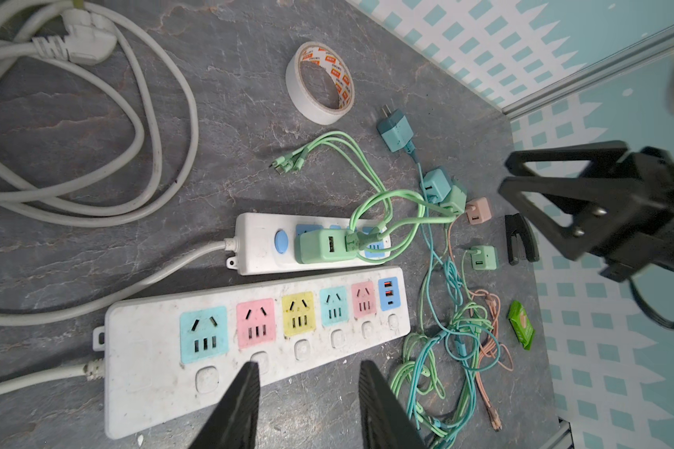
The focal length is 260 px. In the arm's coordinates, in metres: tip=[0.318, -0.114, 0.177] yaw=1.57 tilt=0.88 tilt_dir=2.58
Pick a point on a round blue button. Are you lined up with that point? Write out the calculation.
Round blue button: pixel (280, 239)
Where the gripper would land, going straight down: (215, 335)
Gap right in the image ≈ 0.052 m
Gap up in the image ≈ 0.075 m
Image right, in the arm's axes = (cos(yaw), sin(yaw)) = (cos(1.57), sin(1.57)) = (0.001, 1.000)
Image up, in the arm's axes = (-sin(yaw), cos(yaw)) = (-1.000, 0.001)
Move = gap right · image right + gap up · image up = 0.052 · (0.001, 1.000) + 0.075 · (-1.000, 0.001) = (-0.075, 0.052) m
Goal = tip + move = (0.318, -0.114) + (-0.075, 0.052) = (0.243, -0.062) m
Distance to move = √((-0.075)² + 0.052²) = 0.091 m
Lined up (within 0.02 m)? 0.091 ≥ 0.02, so no
